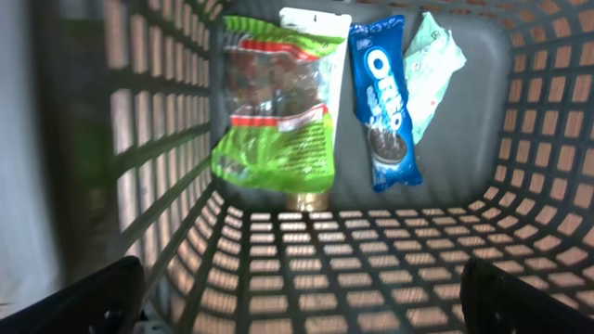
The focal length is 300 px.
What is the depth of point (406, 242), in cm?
30.2
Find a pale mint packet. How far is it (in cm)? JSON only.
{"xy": [435, 65], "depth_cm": 32.4}
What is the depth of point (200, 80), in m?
0.27
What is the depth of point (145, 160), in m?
0.15
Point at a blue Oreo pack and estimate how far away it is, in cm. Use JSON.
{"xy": [385, 102], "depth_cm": 31.8}
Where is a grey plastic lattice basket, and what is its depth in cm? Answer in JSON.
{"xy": [543, 138], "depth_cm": 33.4}
